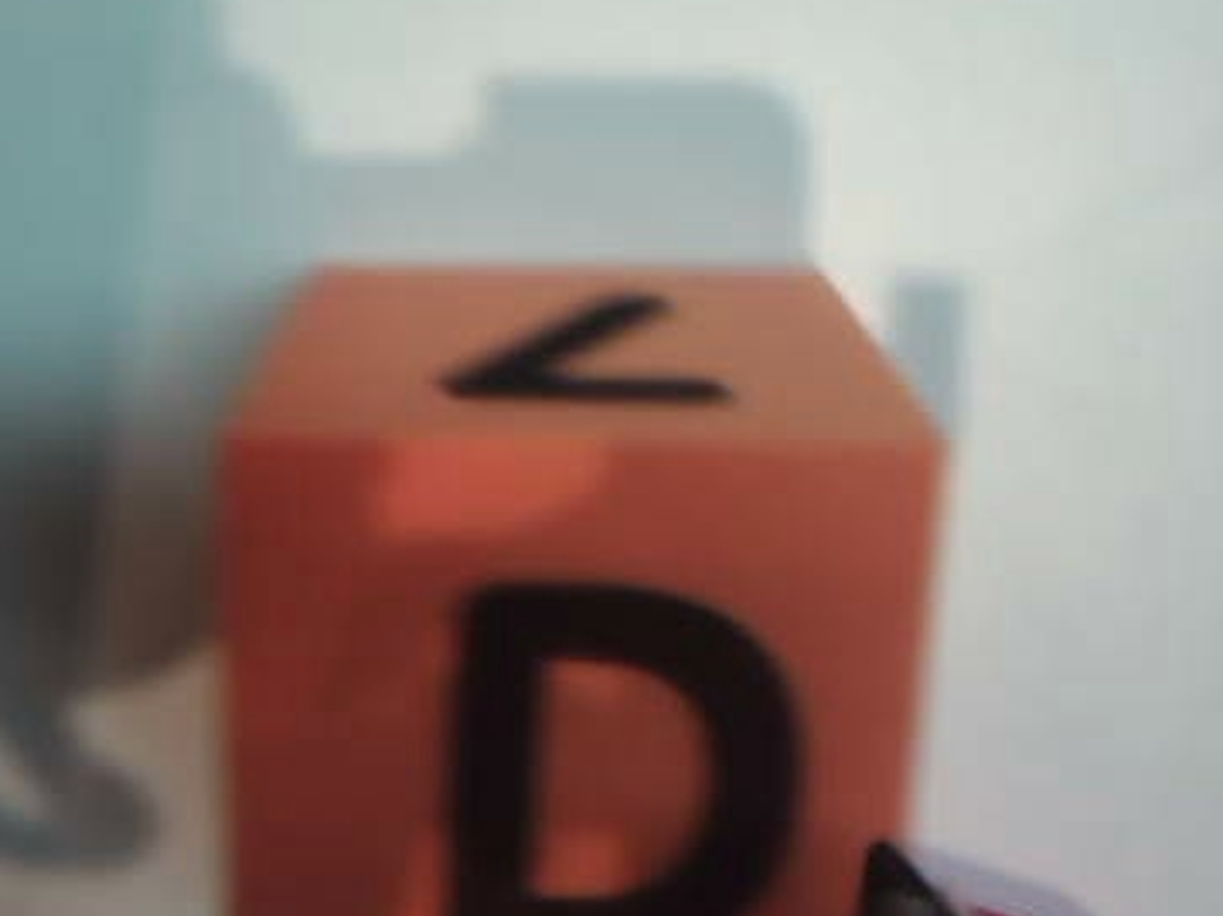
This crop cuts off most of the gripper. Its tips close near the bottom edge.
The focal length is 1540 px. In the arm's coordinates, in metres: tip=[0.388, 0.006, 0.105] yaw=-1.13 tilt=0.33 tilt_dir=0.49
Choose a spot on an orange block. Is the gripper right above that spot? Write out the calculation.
Orange block: pixel (580, 655)
Going straight down, the gripper lands at: (364, 767)
Gap right in the picture: about 0.015 m
Gap up in the picture: about 0.008 m
Picture right, in the arm's axes = (cos(yaw), sin(yaw)) = (cos(-1.13), sin(-1.13)) = (0.427, -0.904)
Picture up, in the arm's axes = (-sin(yaw), cos(yaw)) = (0.904, 0.427)
Move = gap right * picture right + gap up * picture up = 0.015 * (0.427, -0.904) + 0.008 * (0.904, 0.427) = (0.014, -0.010) m
New position = tip + move = (0.388, 0.006) + (0.014, -0.010) = (0.402, -0.004) m
Distance to move = sqrt(0.014^2 + (-0.010)^2) = 0.017 m
Lined up (within 0.02 m)? 0.017 < 0.02, so yes
